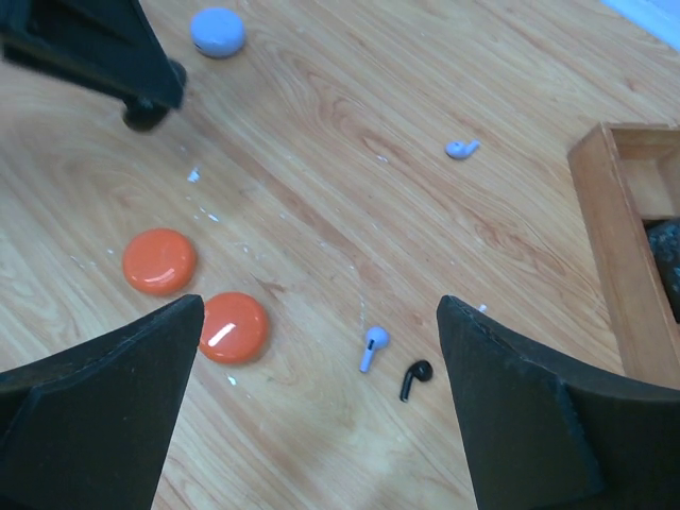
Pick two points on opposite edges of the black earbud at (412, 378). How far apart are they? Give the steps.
Real size ≈ 2.7 cm
Edge pixels: (401, 389), (430, 364)
Size in the image = √((430 - 401)² + (389 - 364)²) = 38 px
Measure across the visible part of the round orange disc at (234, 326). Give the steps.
Real size ≈ 4.7 cm
Edge pixels: (229, 364), (240, 293)
Size in the image = √((240 - 229)² + (364 - 293)²) = 72 px
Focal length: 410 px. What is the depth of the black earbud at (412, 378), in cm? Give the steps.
Depth = focal length × real size / size in the image = 410 × 2.7 / 38 = 29.1 cm
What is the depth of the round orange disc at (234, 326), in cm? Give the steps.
Depth = focal length × real size / size in the image = 410 × 4.7 / 72 = 26.8 cm
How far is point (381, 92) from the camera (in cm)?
39.0
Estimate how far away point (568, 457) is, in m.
0.067
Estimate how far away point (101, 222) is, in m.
0.315
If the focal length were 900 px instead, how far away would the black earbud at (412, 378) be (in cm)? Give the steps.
Depth = focal length × real size / size in the image = 900 × 2.7 / 38 = 63.9 cm
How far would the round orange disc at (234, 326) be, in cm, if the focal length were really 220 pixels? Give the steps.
Depth = focal length × real size / size in the image = 220 × 4.7 / 72 = 14.4 cm
